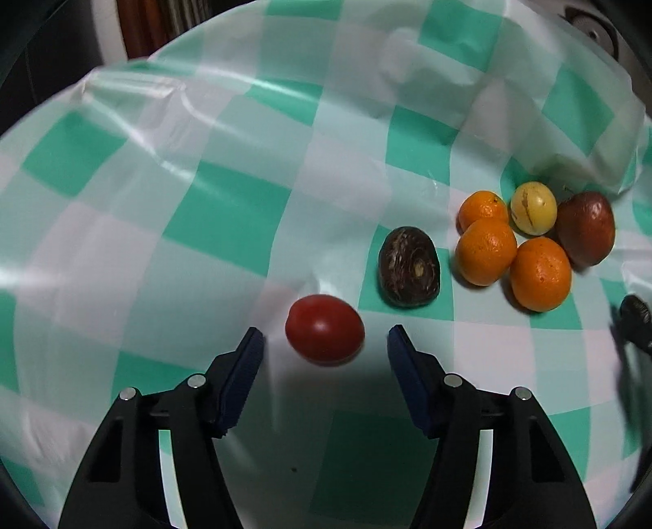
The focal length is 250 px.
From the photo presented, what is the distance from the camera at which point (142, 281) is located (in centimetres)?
8.0

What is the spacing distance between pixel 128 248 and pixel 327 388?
0.361 ft

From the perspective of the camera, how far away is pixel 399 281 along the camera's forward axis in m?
0.121

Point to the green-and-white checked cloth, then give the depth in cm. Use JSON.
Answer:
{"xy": [228, 211], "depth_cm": 11.2}

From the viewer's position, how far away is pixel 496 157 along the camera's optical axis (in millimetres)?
164

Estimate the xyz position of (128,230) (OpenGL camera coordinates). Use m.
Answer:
(-0.083, 0.016, -0.081)

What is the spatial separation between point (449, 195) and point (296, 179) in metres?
0.116

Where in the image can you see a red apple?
(587, 228)

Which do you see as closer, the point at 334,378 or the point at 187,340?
the point at 187,340

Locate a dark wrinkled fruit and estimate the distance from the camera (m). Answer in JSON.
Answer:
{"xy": [409, 266], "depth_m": 0.122}

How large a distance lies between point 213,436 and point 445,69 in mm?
234

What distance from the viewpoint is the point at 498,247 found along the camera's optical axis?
115mm

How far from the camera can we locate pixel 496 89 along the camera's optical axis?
117 millimetres

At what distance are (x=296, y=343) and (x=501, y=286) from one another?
0.133m

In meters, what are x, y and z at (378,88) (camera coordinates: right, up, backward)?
(0.038, 0.132, -0.147)

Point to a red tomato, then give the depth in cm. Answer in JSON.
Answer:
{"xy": [324, 327], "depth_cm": 10.6}

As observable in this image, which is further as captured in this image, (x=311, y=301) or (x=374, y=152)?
(x=374, y=152)

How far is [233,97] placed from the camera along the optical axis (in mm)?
124

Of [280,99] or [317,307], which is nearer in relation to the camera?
[317,307]

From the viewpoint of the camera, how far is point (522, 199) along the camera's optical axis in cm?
14.7

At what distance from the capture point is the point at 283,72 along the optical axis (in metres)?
0.145

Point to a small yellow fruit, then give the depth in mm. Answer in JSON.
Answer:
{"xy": [533, 207], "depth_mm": 139}
